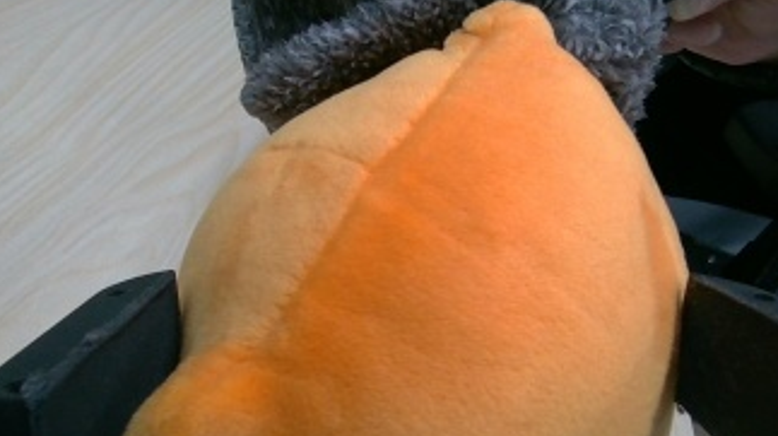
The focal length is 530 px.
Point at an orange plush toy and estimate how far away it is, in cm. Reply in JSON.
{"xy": [437, 283], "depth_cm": 6.8}
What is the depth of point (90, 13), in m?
0.34
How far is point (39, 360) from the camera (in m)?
0.06
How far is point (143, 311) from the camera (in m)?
0.08
